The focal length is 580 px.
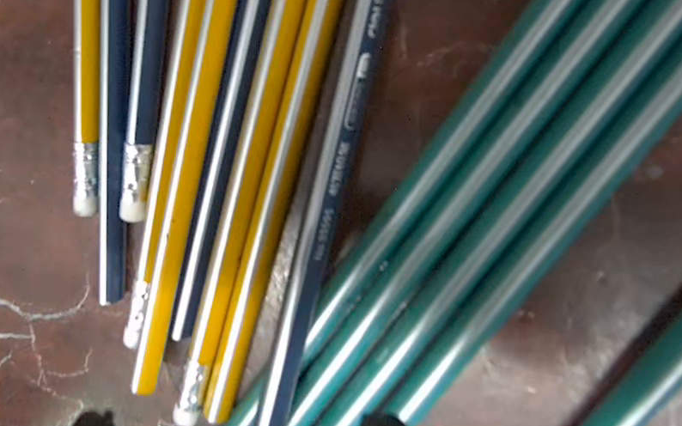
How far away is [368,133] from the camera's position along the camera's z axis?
13.0 centimetres

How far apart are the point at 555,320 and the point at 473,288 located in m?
0.017

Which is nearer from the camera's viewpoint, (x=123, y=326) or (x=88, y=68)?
(x=88, y=68)

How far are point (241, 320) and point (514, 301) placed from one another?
0.061 m

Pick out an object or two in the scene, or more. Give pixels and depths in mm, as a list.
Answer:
- navy pencil (331,158): 123 mm

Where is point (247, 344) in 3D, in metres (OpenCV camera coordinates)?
(-0.024, 0.030, 0.148)

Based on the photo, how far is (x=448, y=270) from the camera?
0.427 feet

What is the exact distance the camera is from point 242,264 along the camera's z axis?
14.1 cm

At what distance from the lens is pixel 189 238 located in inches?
5.59

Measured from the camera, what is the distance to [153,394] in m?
0.165

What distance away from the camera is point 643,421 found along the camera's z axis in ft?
0.429

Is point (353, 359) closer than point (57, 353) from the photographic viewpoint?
Yes

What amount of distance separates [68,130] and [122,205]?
0.086 ft

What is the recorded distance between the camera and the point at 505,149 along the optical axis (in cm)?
11.9

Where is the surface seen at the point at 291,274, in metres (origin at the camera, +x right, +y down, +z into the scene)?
(-0.012, 0.012, 0.132)

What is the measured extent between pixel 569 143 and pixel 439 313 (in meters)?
0.041

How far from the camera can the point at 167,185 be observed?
138 millimetres

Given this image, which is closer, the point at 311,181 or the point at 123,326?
the point at 311,181
